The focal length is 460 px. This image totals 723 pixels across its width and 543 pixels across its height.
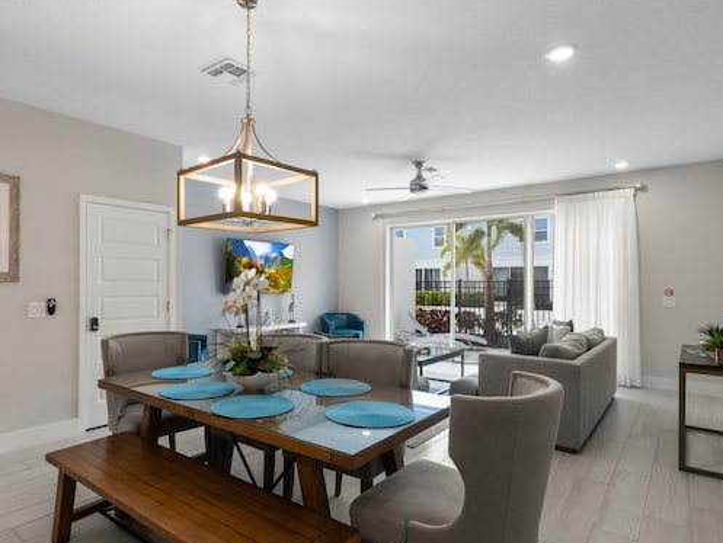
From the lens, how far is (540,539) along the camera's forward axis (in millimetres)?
2326

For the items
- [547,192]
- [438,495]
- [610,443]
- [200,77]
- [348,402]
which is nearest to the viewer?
[438,495]

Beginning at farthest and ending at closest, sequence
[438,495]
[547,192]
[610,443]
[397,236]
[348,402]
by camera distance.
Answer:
[397,236] > [547,192] > [610,443] > [348,402] > [438,495]

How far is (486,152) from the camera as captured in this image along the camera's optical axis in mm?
4859

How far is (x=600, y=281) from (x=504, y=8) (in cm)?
439

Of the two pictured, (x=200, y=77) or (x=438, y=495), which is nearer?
(x=438, y=495)

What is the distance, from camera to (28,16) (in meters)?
2.26

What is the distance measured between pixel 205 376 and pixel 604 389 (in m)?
3.62

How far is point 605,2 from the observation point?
7.78 ft

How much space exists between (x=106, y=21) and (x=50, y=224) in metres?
1.90

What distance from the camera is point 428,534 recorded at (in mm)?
1455

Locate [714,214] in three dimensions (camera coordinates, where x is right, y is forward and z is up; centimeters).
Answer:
(388, 538, 62)

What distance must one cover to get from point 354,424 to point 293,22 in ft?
6.72

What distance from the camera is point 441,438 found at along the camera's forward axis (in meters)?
3.74

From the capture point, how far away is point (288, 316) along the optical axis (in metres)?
7.09

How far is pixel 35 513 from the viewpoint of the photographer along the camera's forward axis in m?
2.35

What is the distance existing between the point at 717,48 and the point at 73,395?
5.10 metres

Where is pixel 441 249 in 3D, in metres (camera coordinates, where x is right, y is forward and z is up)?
(1.29, 7.60, 0.35)

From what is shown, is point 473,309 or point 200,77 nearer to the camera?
point 200,77

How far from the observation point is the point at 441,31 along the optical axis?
2.57 meters

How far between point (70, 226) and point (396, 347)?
9.61 feet

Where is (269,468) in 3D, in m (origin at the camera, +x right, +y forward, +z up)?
(-0.52, 2.51, -1.11)

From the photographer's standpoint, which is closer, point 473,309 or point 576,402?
point 576,402
